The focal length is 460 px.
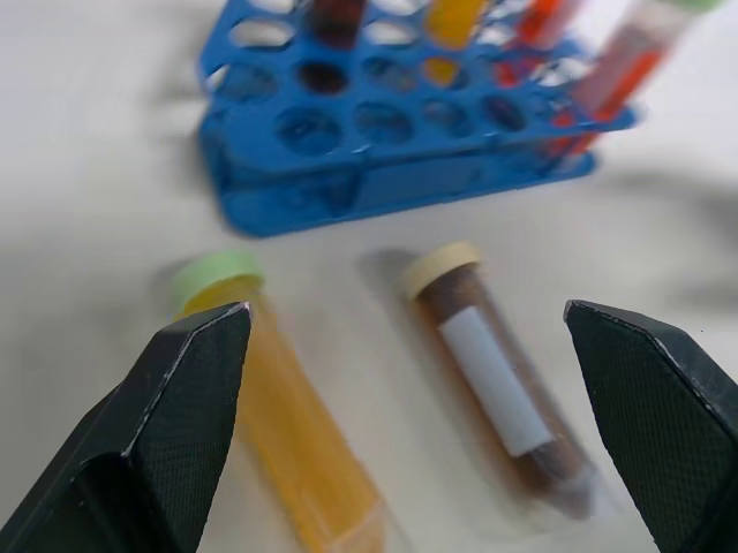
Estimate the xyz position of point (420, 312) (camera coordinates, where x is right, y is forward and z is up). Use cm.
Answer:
(2.2, 20.3, -1.5)

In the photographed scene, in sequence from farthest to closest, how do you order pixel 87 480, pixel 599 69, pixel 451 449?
pixel 599 69 > pixel 451 449 > pixel 87 480

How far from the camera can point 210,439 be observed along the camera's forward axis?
7.6 centimetres

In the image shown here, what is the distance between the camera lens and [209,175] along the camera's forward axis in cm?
21.7

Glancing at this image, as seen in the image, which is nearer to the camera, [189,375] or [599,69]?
[189,375]

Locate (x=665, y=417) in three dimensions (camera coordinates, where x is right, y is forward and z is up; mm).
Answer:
(44, 68, -21)

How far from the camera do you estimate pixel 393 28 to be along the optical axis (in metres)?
0.246

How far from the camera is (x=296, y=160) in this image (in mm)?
181

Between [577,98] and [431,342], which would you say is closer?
[431,342]

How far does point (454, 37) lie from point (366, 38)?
0.051 m

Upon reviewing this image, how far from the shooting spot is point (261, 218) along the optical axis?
0.206 metres

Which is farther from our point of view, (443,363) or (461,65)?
(461,65)

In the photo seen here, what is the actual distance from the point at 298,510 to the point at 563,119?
0.762 feet

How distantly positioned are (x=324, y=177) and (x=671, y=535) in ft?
0.565

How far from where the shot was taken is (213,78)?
7.74 inches

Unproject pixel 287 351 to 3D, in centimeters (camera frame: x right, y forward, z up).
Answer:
(-3.0, 16.1, -2.6)

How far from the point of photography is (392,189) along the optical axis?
0.218m

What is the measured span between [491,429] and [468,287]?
59mm

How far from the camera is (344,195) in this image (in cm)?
21.2

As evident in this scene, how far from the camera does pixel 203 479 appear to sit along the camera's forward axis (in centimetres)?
7.2

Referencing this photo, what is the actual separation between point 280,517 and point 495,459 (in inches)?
3.38

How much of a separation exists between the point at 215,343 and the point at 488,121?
7.58 inches

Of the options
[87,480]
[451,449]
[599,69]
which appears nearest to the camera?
[87,480]
